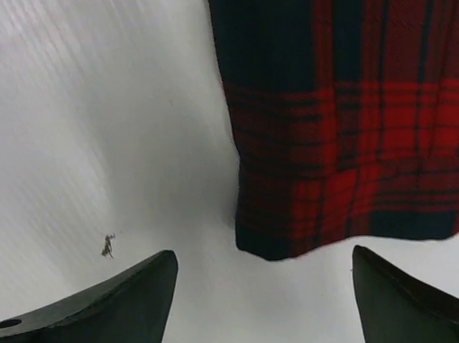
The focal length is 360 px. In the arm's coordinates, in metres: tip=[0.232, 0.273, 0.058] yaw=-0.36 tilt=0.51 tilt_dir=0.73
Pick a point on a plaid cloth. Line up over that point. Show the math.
Plaid cloth: pixel (395, 113)
Spot straight below the gripper: (250, 228)
Gap right in the image ≈ 0.072 m
Gap up in the image ≈ 0.050 m
Image right, in the arm's axes = (cos(yaw), sin(yaw)) = (cos(-0.36), sin(-0.36)) = (0.936, -0.352)
Image up, in the arm's axes = (-sin(yaw), cos(yaw)) = (0.352, 0.936)
Move = gap right × image right + gap up × image up = 0.072 × (0.936, -0.352) + 0.050 × (0.352, 0.936) = (0.085, 0.021) m
New position = tip + move = (0.232, 0.273) + (0.085, 0.021) = (0.317, 0.294) m
Length of the move = √(0.085² + 0.021²) = 0.088 m
Lined up already (within 0.02 m)? 0.088 ≥ 0.02, so no
